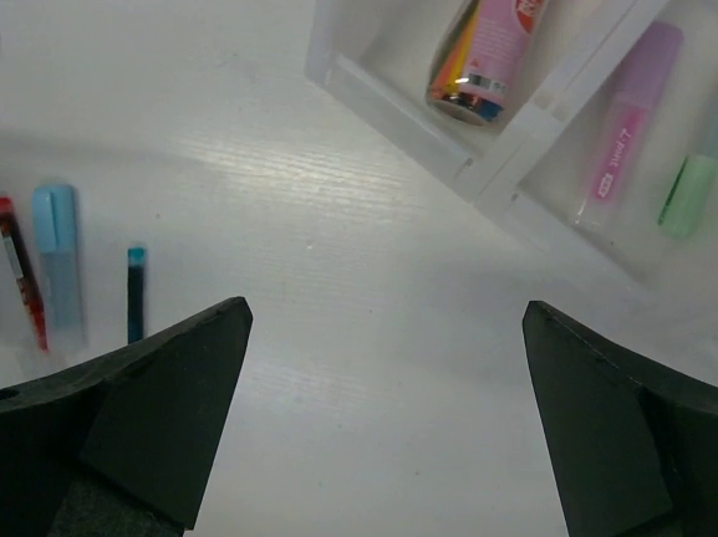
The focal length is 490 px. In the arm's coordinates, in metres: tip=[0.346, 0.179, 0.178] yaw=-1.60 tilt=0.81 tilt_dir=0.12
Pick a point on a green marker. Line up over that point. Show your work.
Green marker: at (686, 203)
Where the gripper would land: (433, 262)
Offset right in the picture ≈ 0.142 m
Offset up in the picture ≈ 0.037 m
Picture right, in the arm's axes = (cos(yaw), sin(yaw)) = (cos(-1.60), sin(-1.60)) = (-0.029, -1.000)
Picture up, in the arm's axes = (-sin(yaw), cos(yaw)) = (1.000, -0.029)
Move = offset right · picture right + offset up · picture up = 0.142 · (-0.029, -1.000) + 0.037 · (1.000, -0.029) = (0.033, -0.143) m
Target = tip + move = (0.346, 0.179) + (0.033, -0.143) = (0.379, 0.036) m
Distance to move = √(0.033² + (-0.143)²) = 0.147 m
Already lined up (within 0.02 m)? 0.147 ≥ 0.02, so no
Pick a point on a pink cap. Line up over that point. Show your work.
Pink cap: at (647, 66)
Where the gripper would land: (433, 262)
Offset right in the picture ≈ 0.118 m
Offset up in the picture ≈ 0.110 m
Picture right, in the arm's axes = (cos(yaw), sin(yaw)) = (cos(-1.60), sin(-1.60)) = (-0.029, -1.000)
Picture up, in the arm's axes = (-sin(yaw), cos(yaw)) = (1.000, -0.029)
Move = offset right · picture right + offset up · picture up = 0.118 · (-0.029, -1.000) + 0.110 · (1.000, -0.029) = (0.107, -0.121) m
Target = tip + move = (0.346, 0.179) + (0.107, -0.121) = (0.453, 0.058) m
Distance to move = √(0.107² + (-0.121)²) = 0.162 m
Already lined up (within 0.02 m)? 0.162 ≥ 0.02, so no
